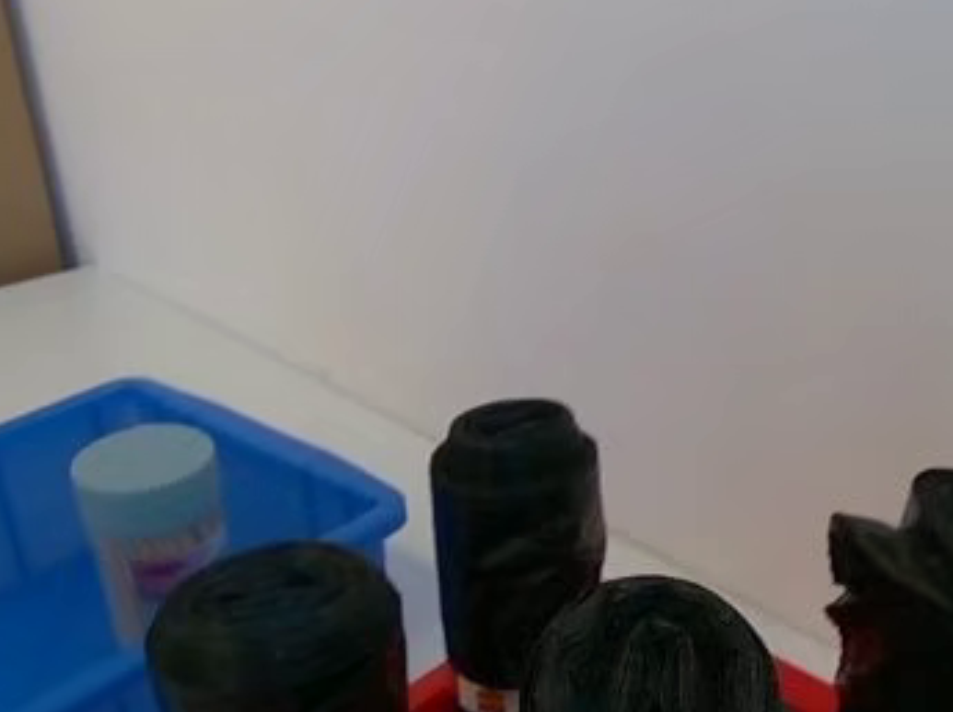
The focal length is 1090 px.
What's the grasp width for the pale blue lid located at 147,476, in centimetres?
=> approx. 4.8 centimetres
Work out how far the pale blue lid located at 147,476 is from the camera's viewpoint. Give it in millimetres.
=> approx. 385 millimetres
